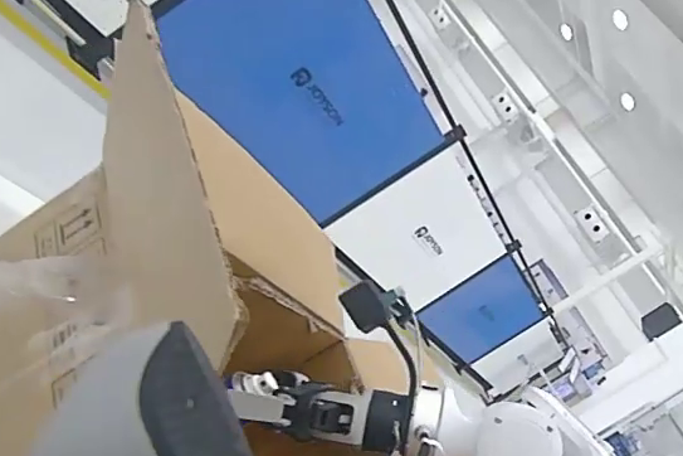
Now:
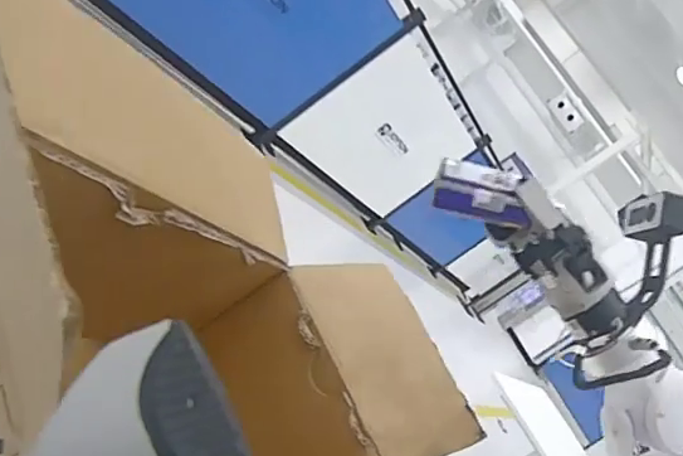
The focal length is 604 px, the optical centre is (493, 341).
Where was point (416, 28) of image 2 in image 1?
[457, 142]
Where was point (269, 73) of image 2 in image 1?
[322, 176]
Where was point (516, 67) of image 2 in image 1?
[546, 181]
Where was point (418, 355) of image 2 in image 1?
hidden
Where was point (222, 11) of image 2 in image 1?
[282, 121]
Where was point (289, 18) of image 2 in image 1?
[342, 128]
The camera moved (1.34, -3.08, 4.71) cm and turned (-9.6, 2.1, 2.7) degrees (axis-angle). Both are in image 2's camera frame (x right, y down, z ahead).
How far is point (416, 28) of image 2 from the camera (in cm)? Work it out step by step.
Match in image 1: (457, 142)
Lens distortion: small
Without the rotation = (457, 142) rotated by (9.6, -2.1, -2.7) degrees = (419, 24)
Disparity in y = 24 - 28 = -4 px, too small to triangulate
Depth ≈ 333.4 cm
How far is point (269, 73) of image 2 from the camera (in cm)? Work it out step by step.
Match in image 1: (322, 176)
Lens distortion: small
Without the rotation = (322, 176) rotated by (9.6, -2.1, -2.7) degrees = (276, 68)
Disparity in x = 276 - 269 = 7 px, too small to triangulate
Depth ≈ 308.8 cm
